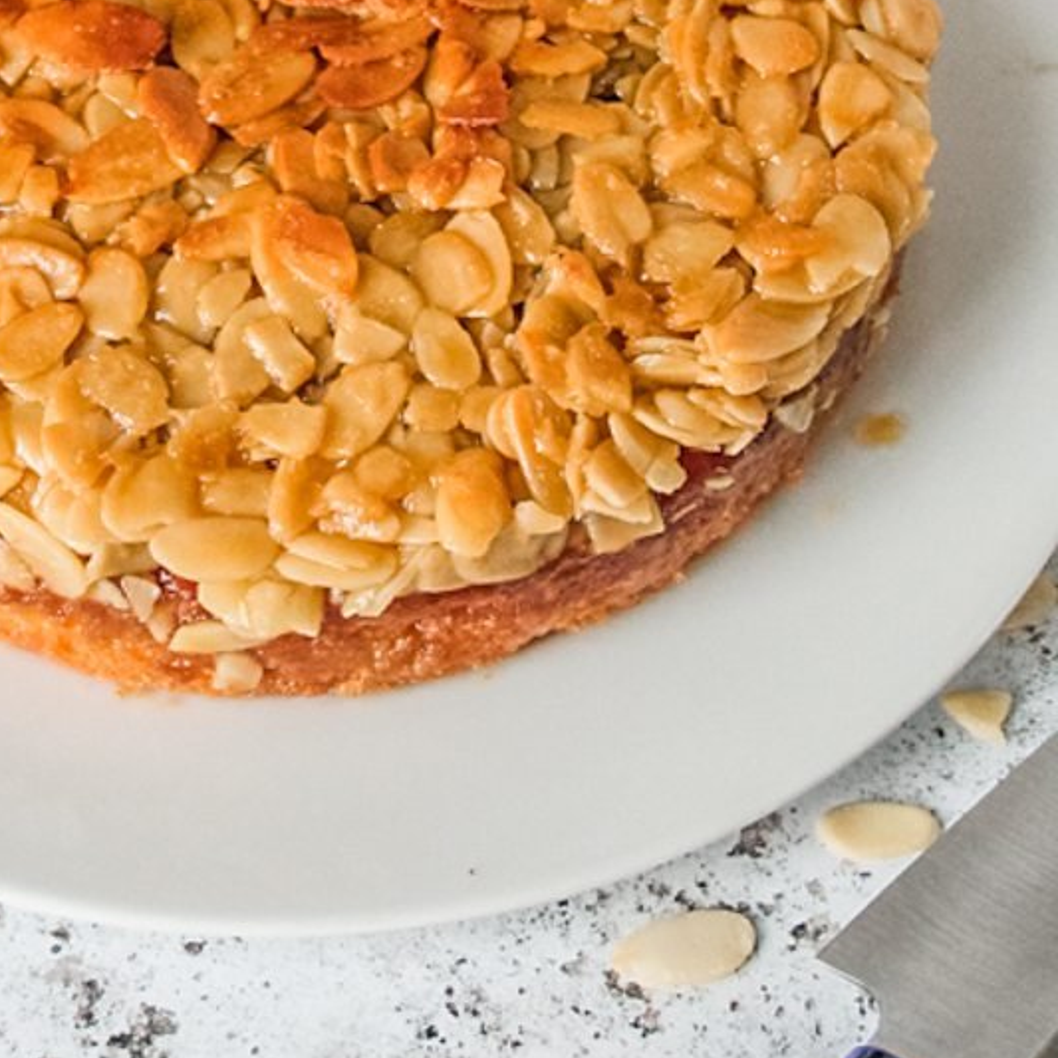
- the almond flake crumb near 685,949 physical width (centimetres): 1.1
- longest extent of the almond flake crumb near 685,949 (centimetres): 2.2
